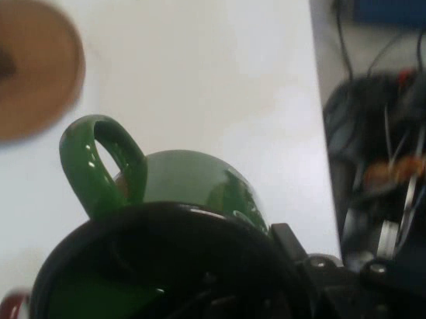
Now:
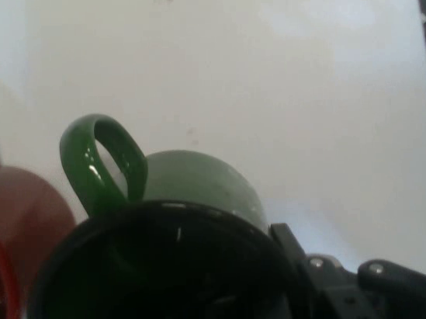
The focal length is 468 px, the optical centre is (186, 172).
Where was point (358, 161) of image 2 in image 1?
out of view
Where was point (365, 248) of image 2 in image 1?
out of view
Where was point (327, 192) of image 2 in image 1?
out of view
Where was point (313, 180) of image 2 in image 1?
out of view
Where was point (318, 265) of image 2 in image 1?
on the gripper
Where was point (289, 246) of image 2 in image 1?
on the gripper
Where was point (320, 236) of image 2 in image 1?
out of view
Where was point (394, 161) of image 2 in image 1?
out of view
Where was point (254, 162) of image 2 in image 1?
out of view
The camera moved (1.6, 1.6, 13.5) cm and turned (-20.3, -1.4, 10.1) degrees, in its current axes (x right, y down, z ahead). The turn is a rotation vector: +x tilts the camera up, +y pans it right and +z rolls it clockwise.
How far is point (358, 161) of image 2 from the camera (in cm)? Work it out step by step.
In image 1: out of view, so can't triangulate
Depth by eye ~ 25.7 cm
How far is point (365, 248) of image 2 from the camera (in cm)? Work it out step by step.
In image 1: out of view, so can't triangulate
Depth by eye ~ 26.3 cm
